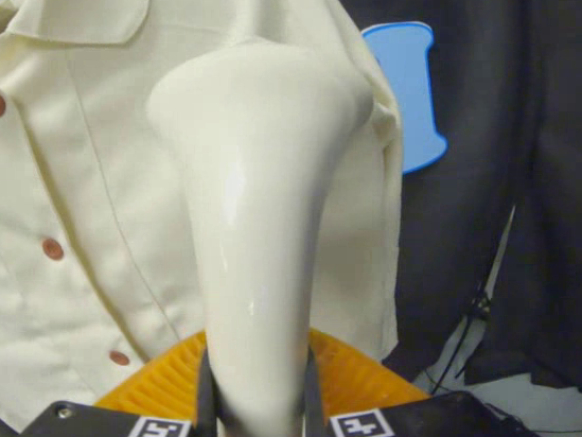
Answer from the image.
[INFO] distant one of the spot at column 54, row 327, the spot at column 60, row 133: the spot at column 54, row 327
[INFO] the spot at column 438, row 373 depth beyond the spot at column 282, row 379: 109.0 centimeters
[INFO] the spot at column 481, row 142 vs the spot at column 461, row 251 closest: the spot at column 481, row 142
